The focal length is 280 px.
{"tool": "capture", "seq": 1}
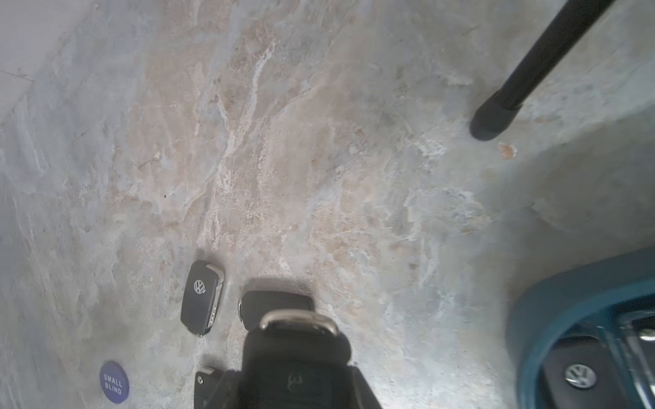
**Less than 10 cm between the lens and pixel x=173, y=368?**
no

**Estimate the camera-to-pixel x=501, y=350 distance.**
19.6 cm

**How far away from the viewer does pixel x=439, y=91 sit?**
20.1 cm

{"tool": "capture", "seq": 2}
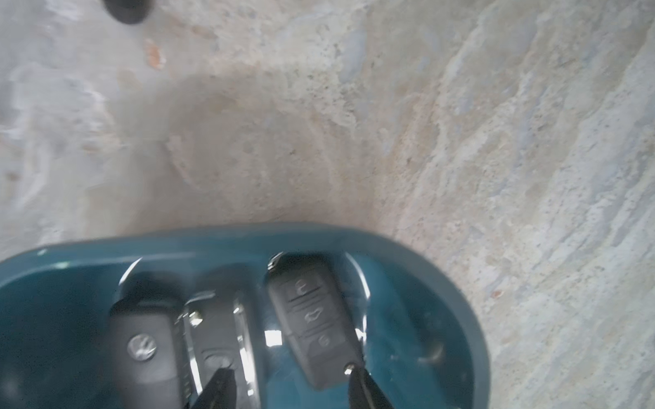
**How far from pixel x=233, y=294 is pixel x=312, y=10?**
12.6 cm

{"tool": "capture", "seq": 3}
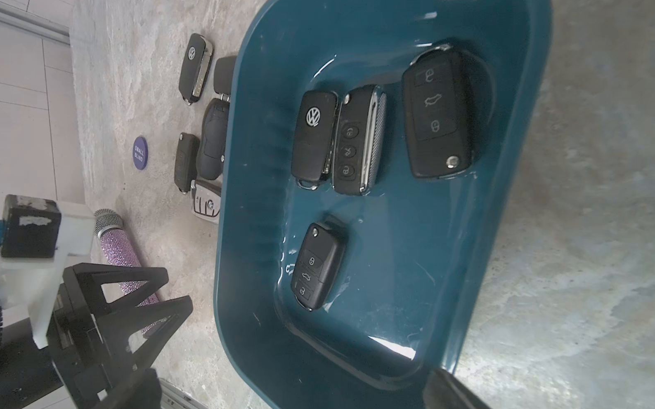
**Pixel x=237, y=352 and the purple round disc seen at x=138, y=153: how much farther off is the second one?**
22.8 cm

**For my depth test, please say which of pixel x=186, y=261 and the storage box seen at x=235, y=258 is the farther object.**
pixel x=186, y=261

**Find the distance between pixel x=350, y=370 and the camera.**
21.2 cm

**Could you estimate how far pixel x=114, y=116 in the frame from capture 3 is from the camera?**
48.5 cm

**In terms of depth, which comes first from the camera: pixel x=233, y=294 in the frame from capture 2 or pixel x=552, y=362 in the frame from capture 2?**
pixel x=233, y=294 in the frame from capture 2

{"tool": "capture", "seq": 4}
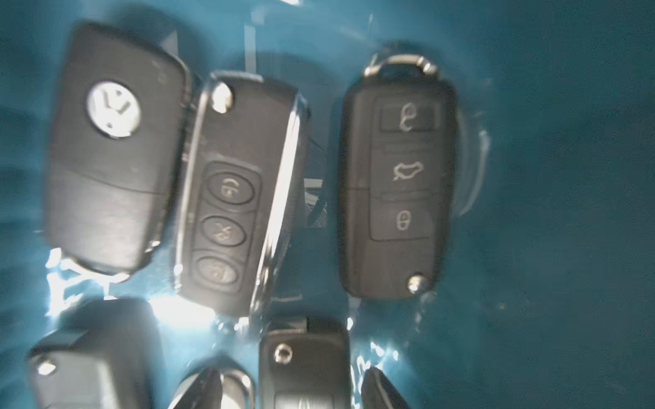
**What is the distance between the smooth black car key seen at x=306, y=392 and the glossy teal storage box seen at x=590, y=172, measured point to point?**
10.1 cm

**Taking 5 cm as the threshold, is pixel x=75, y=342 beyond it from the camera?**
yes

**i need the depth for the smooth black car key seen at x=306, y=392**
9.7 cm

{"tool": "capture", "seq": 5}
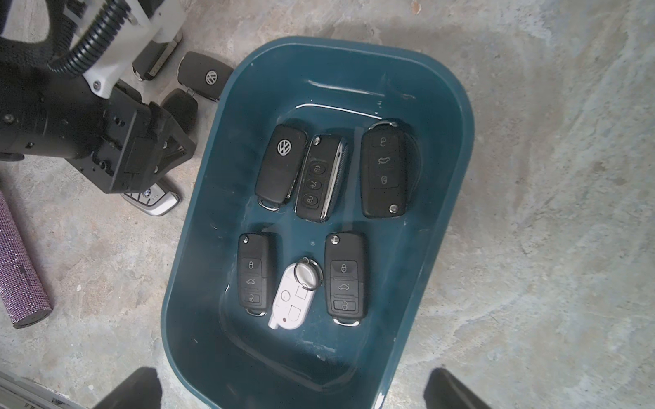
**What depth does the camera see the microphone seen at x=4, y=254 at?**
29.6 cm

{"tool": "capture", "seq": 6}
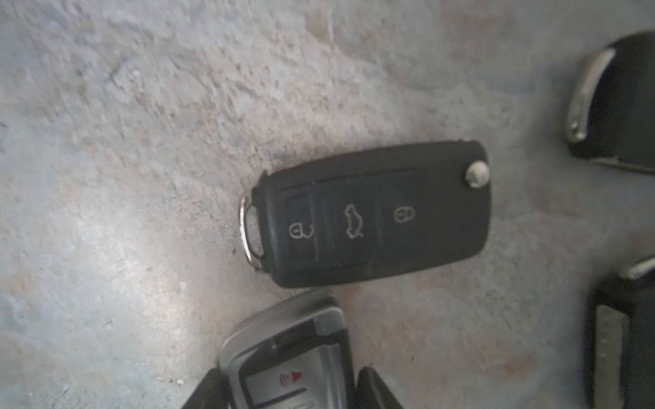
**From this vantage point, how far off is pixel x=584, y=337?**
12.5 cm

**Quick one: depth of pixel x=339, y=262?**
7.9 cm

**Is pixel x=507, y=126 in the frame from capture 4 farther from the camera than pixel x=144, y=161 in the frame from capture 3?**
no

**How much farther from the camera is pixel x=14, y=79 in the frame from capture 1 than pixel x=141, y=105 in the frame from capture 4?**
24.5 cm

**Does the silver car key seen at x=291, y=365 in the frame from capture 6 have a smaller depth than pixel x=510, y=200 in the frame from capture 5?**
yes

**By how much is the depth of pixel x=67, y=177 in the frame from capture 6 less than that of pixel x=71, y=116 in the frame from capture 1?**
22.9 cm

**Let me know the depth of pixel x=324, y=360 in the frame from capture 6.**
8.4 cm

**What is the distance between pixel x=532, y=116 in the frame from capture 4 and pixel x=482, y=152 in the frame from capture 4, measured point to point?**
1.8 cm

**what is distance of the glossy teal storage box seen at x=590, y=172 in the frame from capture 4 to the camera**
7.5 cm

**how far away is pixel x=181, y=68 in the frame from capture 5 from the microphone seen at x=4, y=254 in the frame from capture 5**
32.3 cm

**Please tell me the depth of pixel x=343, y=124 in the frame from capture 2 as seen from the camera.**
13.6 cm

